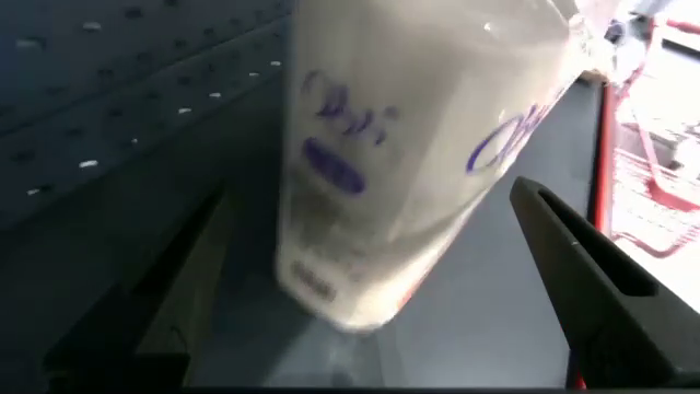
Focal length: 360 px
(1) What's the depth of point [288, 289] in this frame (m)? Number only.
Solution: 0.181
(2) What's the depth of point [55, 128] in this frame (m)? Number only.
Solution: 0.180
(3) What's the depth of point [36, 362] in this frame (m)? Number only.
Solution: 0.152
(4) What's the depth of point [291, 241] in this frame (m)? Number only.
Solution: 0.148
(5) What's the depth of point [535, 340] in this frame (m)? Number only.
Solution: 0.190
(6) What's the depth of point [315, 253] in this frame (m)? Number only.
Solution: 0.139
